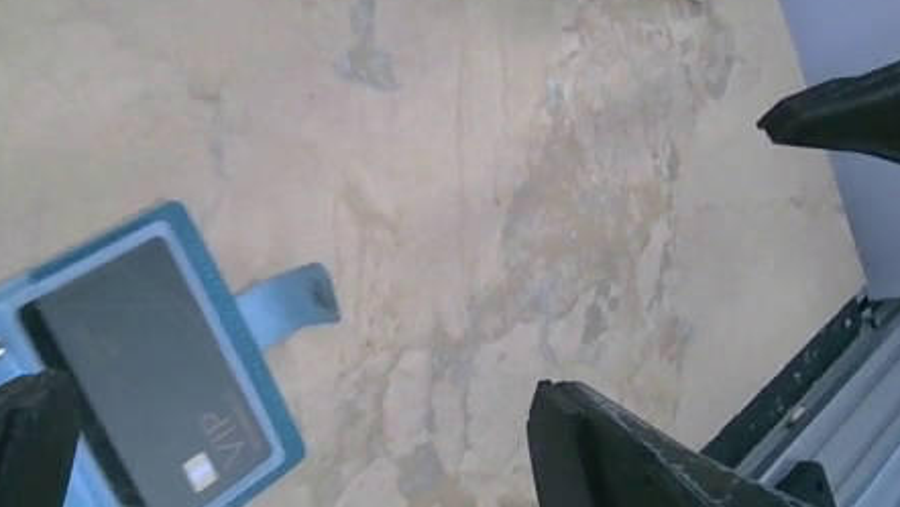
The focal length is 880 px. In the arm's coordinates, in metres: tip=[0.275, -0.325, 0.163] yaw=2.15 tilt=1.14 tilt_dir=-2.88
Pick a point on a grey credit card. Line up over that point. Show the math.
Grey credit card: at (121, 328)
Going straight down, the gripper lands at: (43, 410)
Offset right in the image ~ 0.020 m
Offset up in the image ~ 0.027 m
Image right, in the arm's axes = (cos(yaw), sin(yaw)) = (cos(2.15), sin(2.15)) = (-0.547, 0.837)
Image up, in the arm's axes = (-sin(yaw), cos(yaw)) = (-0.837, -0.547)
Move = offset right * image right + offset up * image up = 0.020 * (-0.547, 0.837) + 0.027 * (-0.837, -0.547) = (-0.034, 0.002) m
Target = tip + move = (0.275, -0.325) + (-0.034, 0.002) = (0.241, -0.323) m
Length of the move = sqrt((-0.034)**2 + 0.002**2) = 0.034 m
Already lined up (within 0.02 m)? 0.034 >= 0.02, so no
